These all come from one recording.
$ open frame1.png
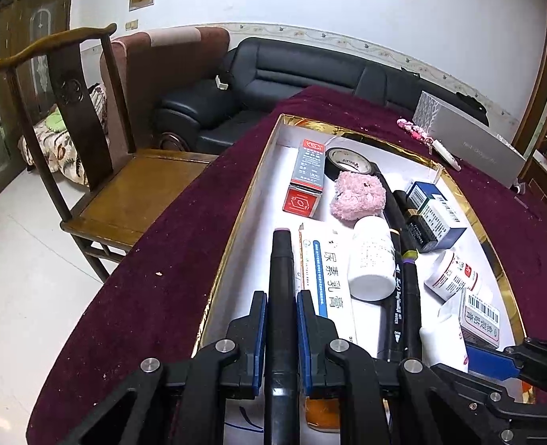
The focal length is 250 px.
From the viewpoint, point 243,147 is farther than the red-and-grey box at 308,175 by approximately 0.083 m.
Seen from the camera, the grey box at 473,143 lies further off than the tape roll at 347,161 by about 0.124 m.
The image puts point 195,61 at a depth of 1.164 m.
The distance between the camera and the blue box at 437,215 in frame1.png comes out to 0.195 m.
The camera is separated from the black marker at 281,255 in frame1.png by 0.142 m.
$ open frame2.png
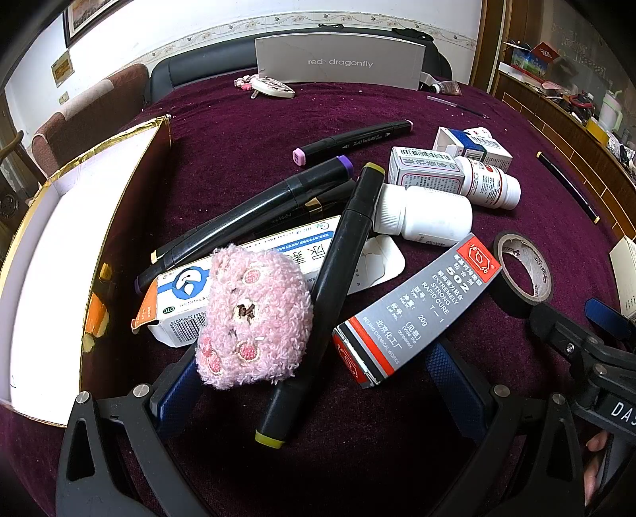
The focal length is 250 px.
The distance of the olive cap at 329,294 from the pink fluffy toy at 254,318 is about 0.033 m.
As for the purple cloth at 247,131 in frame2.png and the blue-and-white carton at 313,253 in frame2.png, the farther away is the purple cloth.
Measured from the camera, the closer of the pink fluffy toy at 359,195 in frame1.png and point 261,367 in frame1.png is point 261,367 in frame1.png.
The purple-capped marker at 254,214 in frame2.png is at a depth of 0.119 m.
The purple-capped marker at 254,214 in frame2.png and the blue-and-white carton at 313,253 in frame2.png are 0.037 m apart.
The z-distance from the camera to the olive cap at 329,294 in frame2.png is 0.099 m.
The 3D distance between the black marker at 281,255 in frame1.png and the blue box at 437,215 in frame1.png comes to 0.163 m.
